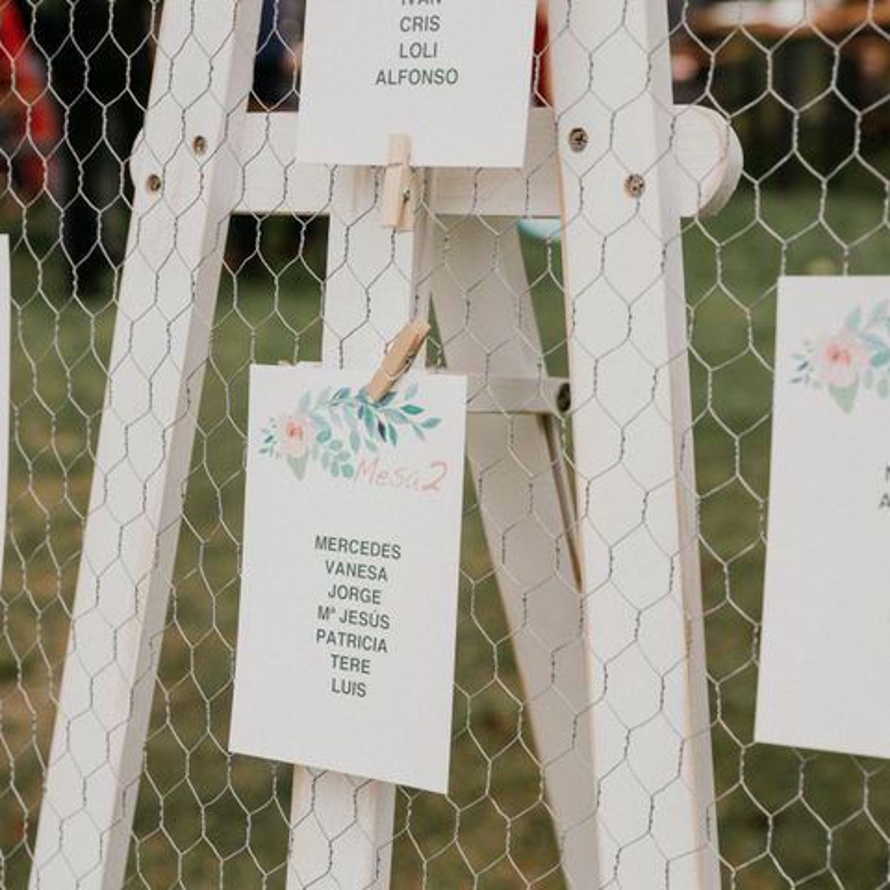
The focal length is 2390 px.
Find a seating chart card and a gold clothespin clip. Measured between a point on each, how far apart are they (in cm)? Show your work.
Seating chart card: pixel (349, 573), depth ≈ 111.3 cm
Gold clothespin clip: pixel (399, 186), depth ≈ 109.4 cm
Difference across the image ≈ 18.0 cm
Depth difference = 111.3 − 109.4 = 1.9 cm
Distance = √(difference across the image² + depth difference²) = √(18.0² + 1.9²) = 18.1 cm
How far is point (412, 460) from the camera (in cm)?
109.1
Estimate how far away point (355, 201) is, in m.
1.14
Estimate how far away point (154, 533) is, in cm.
118.6
